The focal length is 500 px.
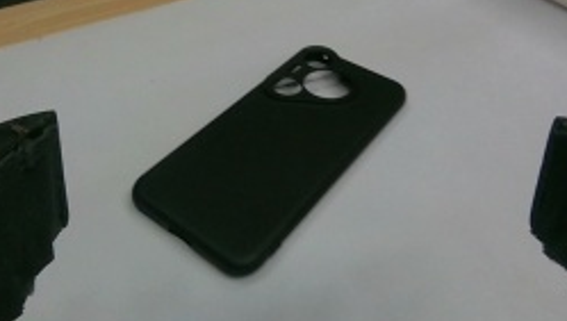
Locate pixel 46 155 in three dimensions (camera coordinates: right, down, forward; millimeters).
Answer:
(-40, -1, 80)

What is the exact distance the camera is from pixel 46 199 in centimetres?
8.1

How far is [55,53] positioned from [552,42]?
1.166ft

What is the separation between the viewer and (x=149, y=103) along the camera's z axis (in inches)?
11.67

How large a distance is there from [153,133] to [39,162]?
0.204m

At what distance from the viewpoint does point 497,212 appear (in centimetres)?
25.5

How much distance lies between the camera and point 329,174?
25.4 centimetres

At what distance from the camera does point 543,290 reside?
0.227 metres

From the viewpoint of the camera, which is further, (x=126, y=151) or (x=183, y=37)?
(x=183, y=37)

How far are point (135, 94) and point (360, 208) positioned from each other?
0.154 m

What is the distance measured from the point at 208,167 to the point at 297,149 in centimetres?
4.8

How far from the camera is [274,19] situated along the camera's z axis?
1.217 ft

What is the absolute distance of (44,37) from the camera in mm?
339

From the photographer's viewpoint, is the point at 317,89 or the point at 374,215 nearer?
the point at 374,215

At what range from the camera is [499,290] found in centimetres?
22.6

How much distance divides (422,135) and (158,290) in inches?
6.65

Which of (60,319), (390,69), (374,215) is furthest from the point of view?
(390,69)

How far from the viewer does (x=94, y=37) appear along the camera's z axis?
0.342 metres

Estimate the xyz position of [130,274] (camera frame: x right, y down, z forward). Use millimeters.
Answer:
(-67, 50, 218)

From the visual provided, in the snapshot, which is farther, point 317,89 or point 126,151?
point 317,89

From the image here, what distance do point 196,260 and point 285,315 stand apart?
1.83 inches

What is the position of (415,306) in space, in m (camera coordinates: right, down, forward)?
(0.055, 0.061, 0.218)

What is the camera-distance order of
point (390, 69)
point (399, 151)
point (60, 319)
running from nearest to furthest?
1. point (60, 319)
2. point (399, 151)
3. point (390, 69)
